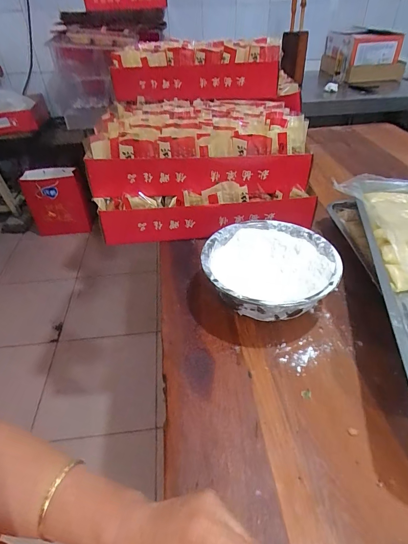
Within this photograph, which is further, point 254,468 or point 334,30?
point 334,30

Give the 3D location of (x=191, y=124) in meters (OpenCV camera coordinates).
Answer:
(-0.028, -0.330, 0.734)

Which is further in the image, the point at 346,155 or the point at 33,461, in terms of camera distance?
the point at 346,155

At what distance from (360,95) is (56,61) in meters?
1.380

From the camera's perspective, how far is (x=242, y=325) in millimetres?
544

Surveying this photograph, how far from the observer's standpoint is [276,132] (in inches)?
26.92

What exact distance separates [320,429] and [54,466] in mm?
301

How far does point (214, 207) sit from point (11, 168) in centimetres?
159.6

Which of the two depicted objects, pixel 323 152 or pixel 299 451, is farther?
pixel 323 152

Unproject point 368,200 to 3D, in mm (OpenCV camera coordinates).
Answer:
(342, -148, 679)

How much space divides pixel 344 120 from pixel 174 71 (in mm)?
993

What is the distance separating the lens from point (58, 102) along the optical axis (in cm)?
161.6

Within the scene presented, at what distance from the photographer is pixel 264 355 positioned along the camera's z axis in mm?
496

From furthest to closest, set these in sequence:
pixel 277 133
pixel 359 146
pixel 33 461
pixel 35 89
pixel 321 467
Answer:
pixel 35 89 > pixel 359 146 > pixel 277 133 > pixel 321 467 > pixel 33 461

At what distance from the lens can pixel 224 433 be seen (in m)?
0.419

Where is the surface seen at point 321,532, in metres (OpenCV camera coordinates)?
(0.118, 0.262, 0.329)

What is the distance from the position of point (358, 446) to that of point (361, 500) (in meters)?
0.057

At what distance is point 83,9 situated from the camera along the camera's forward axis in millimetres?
1610

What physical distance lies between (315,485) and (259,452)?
6.8 cm

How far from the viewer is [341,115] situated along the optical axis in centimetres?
151.9

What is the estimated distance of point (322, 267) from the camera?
0.544m

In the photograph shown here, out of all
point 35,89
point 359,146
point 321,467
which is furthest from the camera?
point 35,89

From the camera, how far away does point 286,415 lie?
422mm
